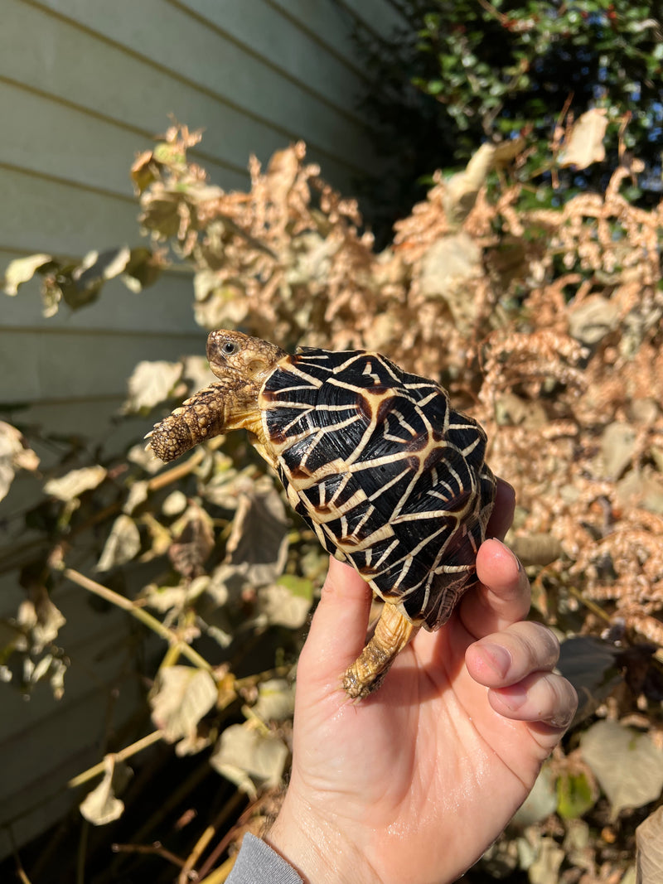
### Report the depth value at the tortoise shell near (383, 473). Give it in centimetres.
approximately 30.2 cm

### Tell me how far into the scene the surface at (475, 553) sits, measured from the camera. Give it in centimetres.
approximately 31.4 cm

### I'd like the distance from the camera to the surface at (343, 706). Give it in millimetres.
approximately 339 mm

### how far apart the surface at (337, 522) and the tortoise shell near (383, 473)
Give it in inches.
approximately 1.1 in

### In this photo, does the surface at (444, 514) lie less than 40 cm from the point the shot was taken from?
yep

